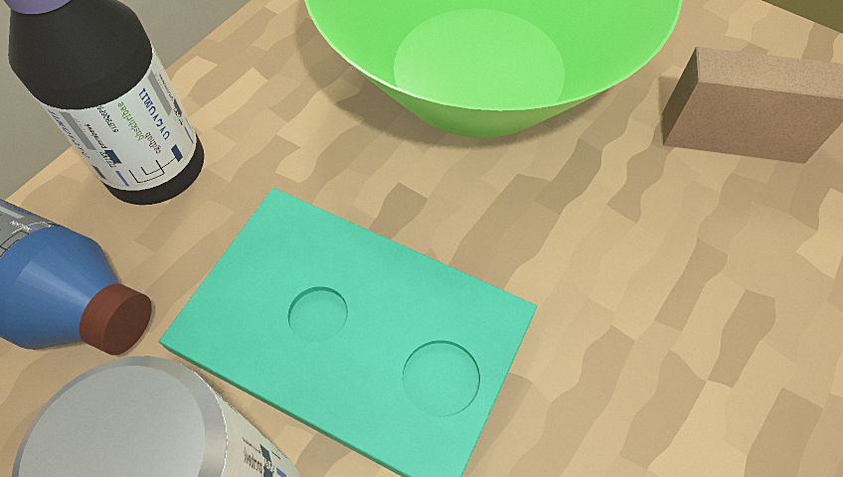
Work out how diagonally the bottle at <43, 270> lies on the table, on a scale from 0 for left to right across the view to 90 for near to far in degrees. About 24°
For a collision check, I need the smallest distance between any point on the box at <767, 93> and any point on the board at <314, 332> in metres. About 0.138 m
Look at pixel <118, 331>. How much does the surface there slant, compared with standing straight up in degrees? About 0°
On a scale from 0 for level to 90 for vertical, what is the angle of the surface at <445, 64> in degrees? About 0°
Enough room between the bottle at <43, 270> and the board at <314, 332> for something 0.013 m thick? No
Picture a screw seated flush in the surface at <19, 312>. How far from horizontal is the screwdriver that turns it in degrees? About 39°
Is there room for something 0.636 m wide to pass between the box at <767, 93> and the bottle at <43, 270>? No
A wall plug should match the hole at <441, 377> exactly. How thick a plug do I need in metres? About 0.036 m
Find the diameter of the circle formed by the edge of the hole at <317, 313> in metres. About 0.029 m
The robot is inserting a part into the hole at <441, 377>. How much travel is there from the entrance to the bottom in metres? About 0.004 m
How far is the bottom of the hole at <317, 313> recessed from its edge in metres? About 0.005 m
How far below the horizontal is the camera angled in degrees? About 61°
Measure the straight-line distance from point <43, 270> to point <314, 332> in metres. About 0.121 m
